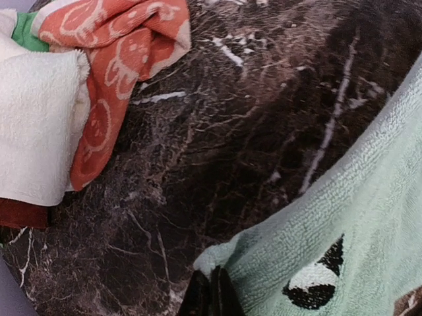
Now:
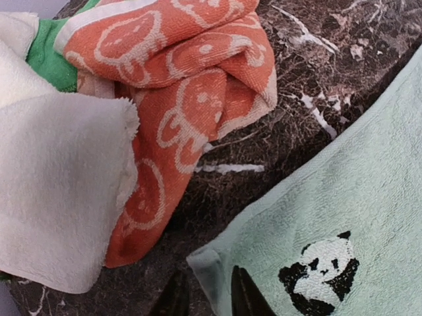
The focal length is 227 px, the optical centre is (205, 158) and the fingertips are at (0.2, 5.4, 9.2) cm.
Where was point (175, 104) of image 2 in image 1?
[115, 55]
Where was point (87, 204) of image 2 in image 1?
[54, 119]
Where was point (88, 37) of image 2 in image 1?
[55, 19]
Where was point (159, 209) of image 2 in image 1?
[108, 130]
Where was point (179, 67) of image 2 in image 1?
[116, 29]
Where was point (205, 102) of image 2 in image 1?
[135, 50]
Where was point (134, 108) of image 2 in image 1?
[84, 56]
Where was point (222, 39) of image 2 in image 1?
[144, 6]
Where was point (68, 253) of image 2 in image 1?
[40, 166]
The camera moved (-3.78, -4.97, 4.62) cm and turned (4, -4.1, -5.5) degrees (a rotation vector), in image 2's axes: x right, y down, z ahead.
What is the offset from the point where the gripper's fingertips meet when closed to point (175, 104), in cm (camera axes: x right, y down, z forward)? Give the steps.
Match in image 1: (115, 55)
Lens distortion: too large to triangulate
Depth ≈ 13.2 cm
Right of the camera ≈ -1.8 cm
Down from the camera ≈ -3.3 cm
From the fingertips = (right, down, depth) - fingertips = (-1.8, -3.3, 13.2) - (0.2, 5.4, 9.2) = (-2.0, -8.7, 4.0) cm
Would the fingertips close on that exact spot? no
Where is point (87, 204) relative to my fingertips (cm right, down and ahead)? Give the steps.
Match in image 1: (54, 119)
Lens distortion: too large to triangulate
Depth ≈ 9.7 cm
Right of the camera ≈ -5.7 cm
Down from the camera ≈ 2.2 cm
From the fingertips = (right, down, depth) - fingertips = (-5.7, 2.2, 9.7) - (0.2, 5.4, 9.2) = (-5.9, -3.2, 0.5) cm
Would the fingertips close on that exact spot? no
